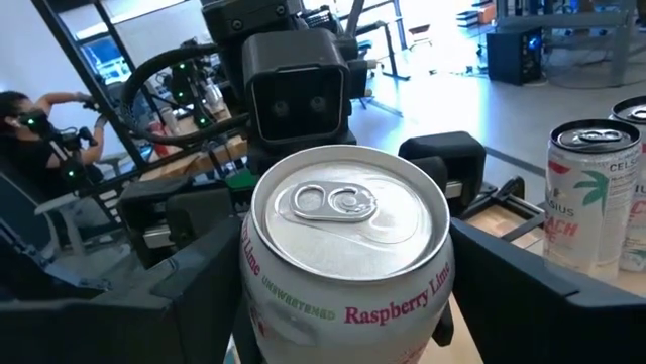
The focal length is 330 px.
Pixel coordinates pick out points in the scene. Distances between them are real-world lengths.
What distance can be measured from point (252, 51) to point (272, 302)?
0.119m

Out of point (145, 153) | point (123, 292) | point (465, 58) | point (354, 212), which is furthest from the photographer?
point (465, 58)

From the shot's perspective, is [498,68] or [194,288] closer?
[194,288]

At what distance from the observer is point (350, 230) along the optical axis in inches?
3.33

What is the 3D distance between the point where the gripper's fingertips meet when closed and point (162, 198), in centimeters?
8.9

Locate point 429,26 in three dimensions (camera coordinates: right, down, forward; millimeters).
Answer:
(1473, -2094, 4449)

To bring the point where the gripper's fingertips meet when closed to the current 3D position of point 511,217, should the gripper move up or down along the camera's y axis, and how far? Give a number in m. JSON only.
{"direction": "down", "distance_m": 0.051}

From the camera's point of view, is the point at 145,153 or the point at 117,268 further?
the point at 117,268

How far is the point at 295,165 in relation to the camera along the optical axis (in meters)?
0.100

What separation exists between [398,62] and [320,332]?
501.6 centimetres

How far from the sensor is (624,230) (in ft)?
0.878

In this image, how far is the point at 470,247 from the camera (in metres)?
0.088

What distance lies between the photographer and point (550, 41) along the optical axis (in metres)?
3.364

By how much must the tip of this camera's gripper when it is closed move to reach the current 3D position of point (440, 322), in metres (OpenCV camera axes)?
(0.029, 0.029, 0.000)

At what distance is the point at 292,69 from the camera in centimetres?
14.6

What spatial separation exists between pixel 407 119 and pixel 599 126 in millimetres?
3213

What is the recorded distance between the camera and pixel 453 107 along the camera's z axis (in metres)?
3.254

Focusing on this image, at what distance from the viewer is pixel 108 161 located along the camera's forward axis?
5.441 ft

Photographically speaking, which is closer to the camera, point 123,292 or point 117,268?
point 123,292

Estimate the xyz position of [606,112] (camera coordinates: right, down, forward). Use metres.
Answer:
(2.065, -0.494, 2.359)

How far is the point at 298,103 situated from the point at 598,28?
4.285m

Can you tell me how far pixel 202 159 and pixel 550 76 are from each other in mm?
3367

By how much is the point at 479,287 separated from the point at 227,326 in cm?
6.6

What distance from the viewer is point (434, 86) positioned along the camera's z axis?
3.934m

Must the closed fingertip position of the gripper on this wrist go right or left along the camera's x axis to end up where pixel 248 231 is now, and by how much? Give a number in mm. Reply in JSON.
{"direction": "left", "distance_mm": 30}

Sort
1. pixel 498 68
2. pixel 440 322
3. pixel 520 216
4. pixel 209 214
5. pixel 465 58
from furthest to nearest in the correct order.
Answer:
pixel 465 58, pixel 498 68, pixel 520 216, pixel 209 214, pixel 440 322

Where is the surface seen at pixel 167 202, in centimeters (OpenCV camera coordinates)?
(-6.7, 0.9, 14.2)
